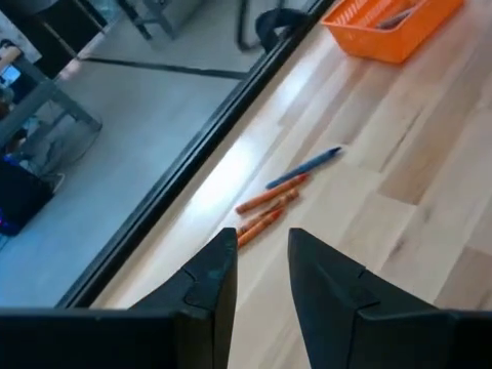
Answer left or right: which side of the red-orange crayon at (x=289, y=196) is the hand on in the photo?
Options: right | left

left

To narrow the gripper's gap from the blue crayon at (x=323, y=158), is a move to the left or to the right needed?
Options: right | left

right

